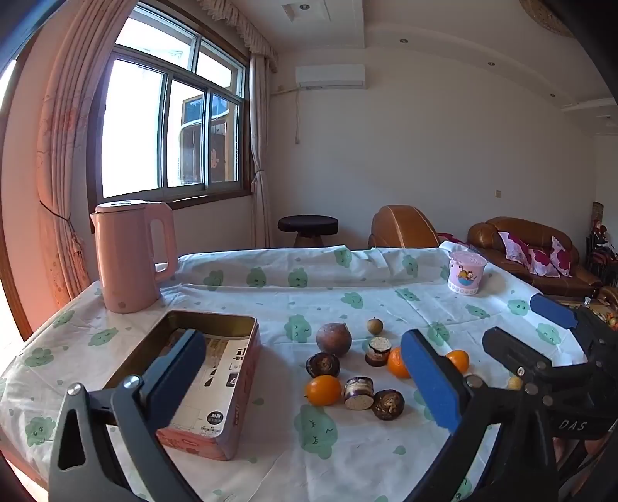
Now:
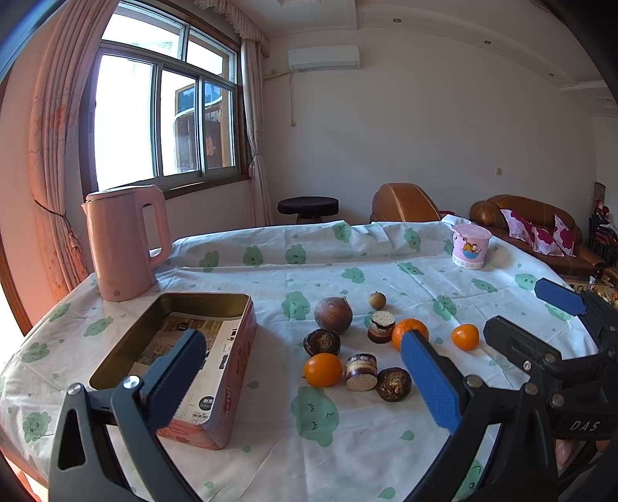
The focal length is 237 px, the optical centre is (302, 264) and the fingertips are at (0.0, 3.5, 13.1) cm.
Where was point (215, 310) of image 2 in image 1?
[221, 329]
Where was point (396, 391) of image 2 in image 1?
[390, 411]
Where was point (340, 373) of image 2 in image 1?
[340, 393]
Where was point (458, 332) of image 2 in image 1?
[450, 357]
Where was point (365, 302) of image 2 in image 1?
[363, 327]
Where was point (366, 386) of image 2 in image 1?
[363, 406]
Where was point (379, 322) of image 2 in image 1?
[376, 347]
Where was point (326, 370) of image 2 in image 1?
[327, 390]
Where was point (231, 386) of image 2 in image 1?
[239, 403]
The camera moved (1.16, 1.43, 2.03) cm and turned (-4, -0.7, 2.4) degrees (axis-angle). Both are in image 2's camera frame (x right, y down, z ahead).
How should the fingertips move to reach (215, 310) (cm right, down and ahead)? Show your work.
Match in image 1: (221, 329)
Lens distortion: small
Corrected for the turn = (221, 329) rotated by (4, 0.7, -2.4) degrees = (228, 314)
Shift in x = 228 - 215 = 13 px
Pixels from centre = 228 - 302 = -74 px
Depth = (focal length * move right - pixels from centre * move ahead) / shift = (237 * 1.16 - (-74) * 2.03) / 13 = (274.92 - (-150.22)) / 13 = 425.14 / 13 = 32.7 cm
Right of the camera ~ -12.7 cm
Down from the camera ~ 6.8 cm
From the fingertips = (right, down, depth) - fingertips = (-12.7, 6.8, 32.7) - (0.0, 3.5, 13.1) = (-12.7, 3.3, 19.6) cm
Between the fingers? no
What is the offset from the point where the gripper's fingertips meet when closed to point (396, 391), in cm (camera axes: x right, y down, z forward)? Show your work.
Match in image 1: (390, 411)
Lens distortion: too large to triangulate
Depth ~ 18.8 cm
Right of the camera ~ 9.0 cm
Down from the camera ~ 12.1 cm
From the fingertips = (right, down, depth) - fingertips = (9.0, 12.1, 18.8) - (0.0, 3.5, 13.1) = (9.0, 8.6, 5.7) cm
Between the fingers? no
